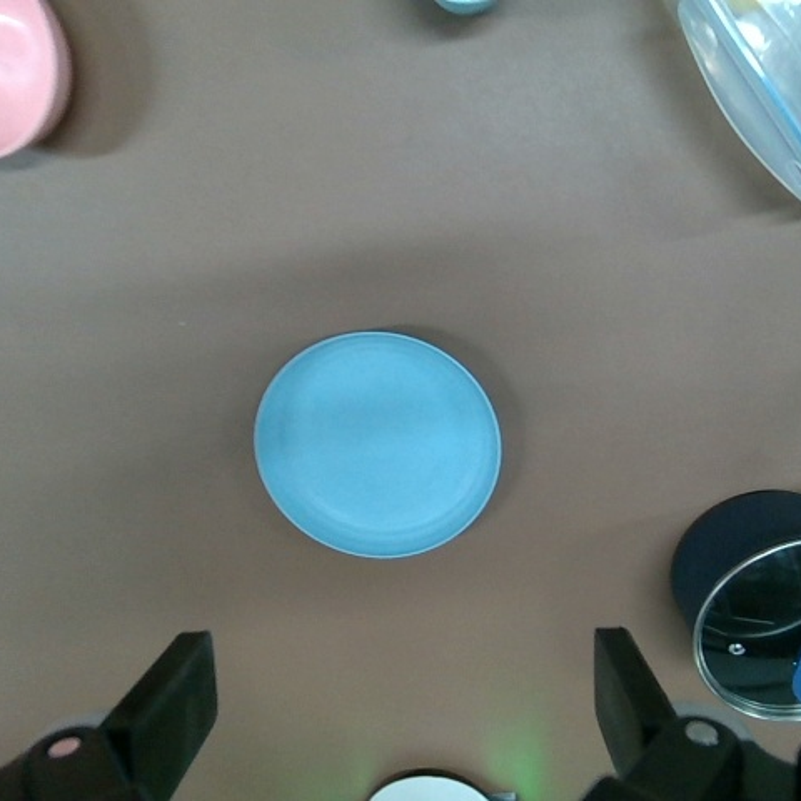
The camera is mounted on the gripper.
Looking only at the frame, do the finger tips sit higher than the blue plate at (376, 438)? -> no
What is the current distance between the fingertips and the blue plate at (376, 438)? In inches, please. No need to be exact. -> 15
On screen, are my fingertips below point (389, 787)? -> no
